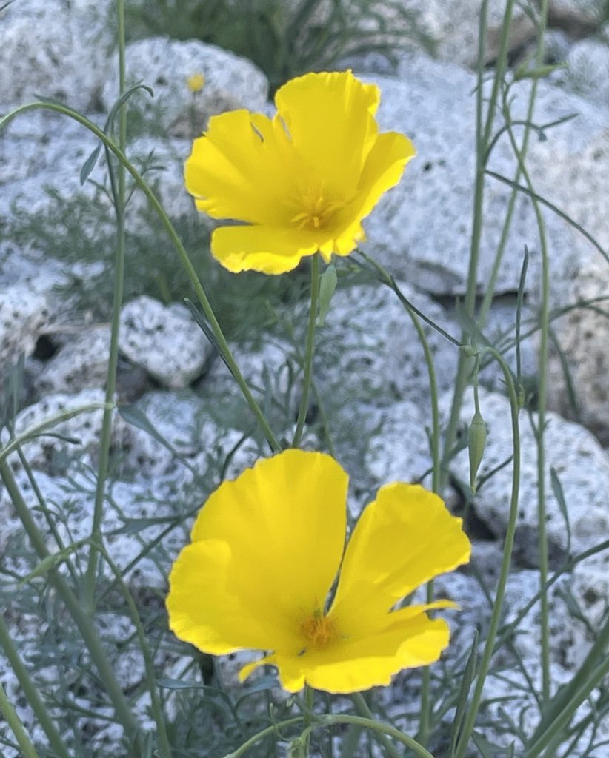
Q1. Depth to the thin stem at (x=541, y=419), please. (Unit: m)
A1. 0.358

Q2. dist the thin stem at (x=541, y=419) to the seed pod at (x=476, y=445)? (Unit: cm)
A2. 9.7

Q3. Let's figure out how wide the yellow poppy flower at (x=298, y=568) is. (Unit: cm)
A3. 4.5

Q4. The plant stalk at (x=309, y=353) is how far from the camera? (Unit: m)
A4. 0.277

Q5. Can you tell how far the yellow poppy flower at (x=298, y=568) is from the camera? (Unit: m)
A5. 0.270

